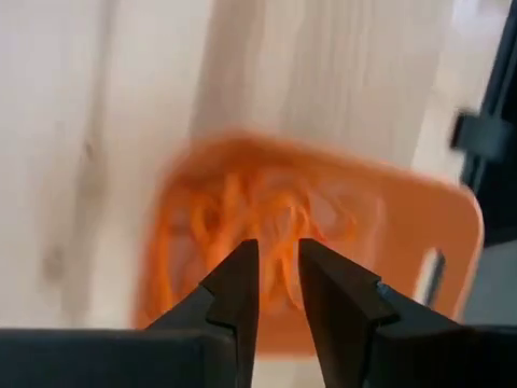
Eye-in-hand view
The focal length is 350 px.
**Estimate how much forward motion is left before the fingertips draw even with the orange basket near (259,188). I need it in cm. Digits only.**
8.0

